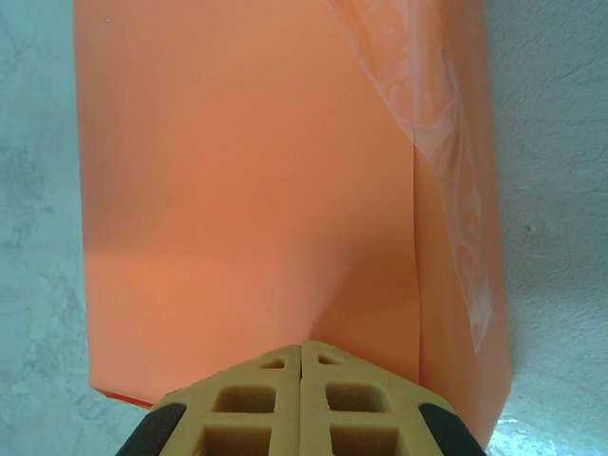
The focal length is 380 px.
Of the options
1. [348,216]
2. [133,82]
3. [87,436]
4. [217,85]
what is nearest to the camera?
[348,216]

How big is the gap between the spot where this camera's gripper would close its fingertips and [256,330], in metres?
0.019

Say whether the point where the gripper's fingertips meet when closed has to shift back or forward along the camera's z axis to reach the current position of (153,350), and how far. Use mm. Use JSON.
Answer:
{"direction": "forward", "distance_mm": 41}

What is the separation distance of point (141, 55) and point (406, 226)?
4.42 inches

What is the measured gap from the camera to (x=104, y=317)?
15.2 cm

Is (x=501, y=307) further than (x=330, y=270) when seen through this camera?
Yes

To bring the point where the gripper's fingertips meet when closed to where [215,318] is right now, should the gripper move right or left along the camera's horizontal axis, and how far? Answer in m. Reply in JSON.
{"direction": "left", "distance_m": 0.028}

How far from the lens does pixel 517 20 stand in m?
0.126

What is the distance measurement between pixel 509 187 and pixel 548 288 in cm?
3.6

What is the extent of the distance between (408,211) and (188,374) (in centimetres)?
9.2

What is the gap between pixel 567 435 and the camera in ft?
0.401

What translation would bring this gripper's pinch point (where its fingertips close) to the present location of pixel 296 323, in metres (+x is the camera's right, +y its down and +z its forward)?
(-0.002, -0.008, 0.005)

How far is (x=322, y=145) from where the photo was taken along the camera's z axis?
0.299 ft

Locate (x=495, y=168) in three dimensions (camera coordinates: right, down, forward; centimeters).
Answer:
(6.8, -2.0, 13.0)

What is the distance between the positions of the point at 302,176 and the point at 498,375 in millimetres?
89

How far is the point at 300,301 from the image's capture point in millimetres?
97

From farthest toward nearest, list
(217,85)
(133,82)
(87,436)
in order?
(87,436) → (133,82) → (217,85)

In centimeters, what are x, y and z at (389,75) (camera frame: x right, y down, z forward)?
(1.9, -3.2, 7.9)

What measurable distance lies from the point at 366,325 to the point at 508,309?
0.073 m

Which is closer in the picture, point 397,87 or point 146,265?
point 397,87

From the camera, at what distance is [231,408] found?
0.073 meters

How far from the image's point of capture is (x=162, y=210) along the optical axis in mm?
128

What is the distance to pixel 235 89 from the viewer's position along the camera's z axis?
107 mm

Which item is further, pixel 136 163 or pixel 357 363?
pixel 136 163

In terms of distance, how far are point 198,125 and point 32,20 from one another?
356mm

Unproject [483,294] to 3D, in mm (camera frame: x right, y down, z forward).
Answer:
(53, 20, 108)

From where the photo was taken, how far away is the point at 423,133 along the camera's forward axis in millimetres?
77
